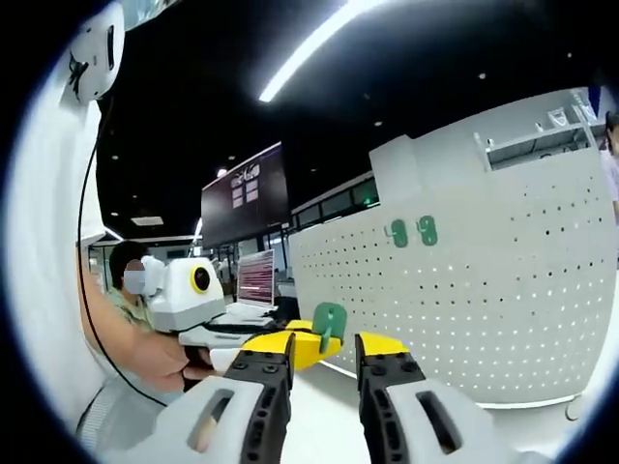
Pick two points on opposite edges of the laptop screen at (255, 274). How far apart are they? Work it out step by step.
Real span ≈ 22.6 cm
Edges: (255, 253), (255, 302)
Span in the image = 302 - 253 = 49 px
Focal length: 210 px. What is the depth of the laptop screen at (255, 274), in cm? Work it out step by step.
Distance = focal length * real span / span in the image = 210 * 22.6 / 49 = 96.9 cm
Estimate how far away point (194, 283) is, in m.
0.154
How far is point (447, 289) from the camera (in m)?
0.250
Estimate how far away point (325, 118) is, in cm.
232.1
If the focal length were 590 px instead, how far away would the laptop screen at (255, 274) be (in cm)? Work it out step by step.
Distance = focal length * real span / span in the image = 590 * 22.6 / 49 = 272.1 cm
